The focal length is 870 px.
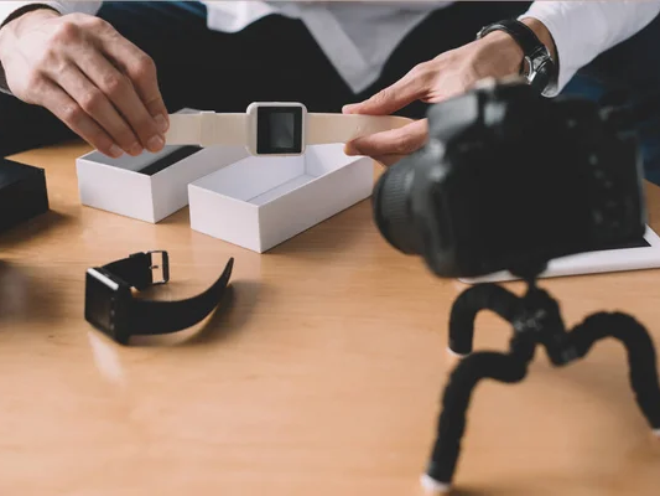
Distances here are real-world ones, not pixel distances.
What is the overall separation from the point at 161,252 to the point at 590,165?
432 mm

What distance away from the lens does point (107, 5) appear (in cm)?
121

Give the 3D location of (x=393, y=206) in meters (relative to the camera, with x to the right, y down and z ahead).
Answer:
(0.04, -0.03, 0.55)

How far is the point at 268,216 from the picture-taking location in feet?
2.75

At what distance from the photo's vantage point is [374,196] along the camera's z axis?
580 millimetres

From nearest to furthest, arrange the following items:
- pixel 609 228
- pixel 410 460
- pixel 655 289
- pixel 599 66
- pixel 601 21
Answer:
pixel 609 228, pixel 410 460, pixel 655 289, pixel 601 21, pixel 599 66

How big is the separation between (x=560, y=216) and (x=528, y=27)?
20.4 inches

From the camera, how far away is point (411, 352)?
70 cm

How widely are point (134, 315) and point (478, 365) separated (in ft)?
0.98

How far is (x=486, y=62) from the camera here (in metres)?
0.91

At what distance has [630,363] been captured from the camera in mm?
593

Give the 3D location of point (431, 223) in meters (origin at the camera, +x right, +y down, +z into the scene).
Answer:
(0.06, -0.01, 0.48)

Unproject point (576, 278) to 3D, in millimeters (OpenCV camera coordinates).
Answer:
(226, 28, 794)

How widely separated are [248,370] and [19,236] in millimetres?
340

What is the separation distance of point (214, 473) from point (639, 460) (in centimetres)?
29

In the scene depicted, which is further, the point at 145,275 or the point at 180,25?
the point at 180,25

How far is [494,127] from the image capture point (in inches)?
18.6

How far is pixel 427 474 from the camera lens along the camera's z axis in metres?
0.56

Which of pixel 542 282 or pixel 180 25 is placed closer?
pixel 542 282

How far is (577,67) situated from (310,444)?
2.17ft

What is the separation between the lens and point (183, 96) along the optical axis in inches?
49.6

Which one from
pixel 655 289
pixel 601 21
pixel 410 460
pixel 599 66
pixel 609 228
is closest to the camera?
pixel 609 228

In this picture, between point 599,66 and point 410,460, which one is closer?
point 410,460
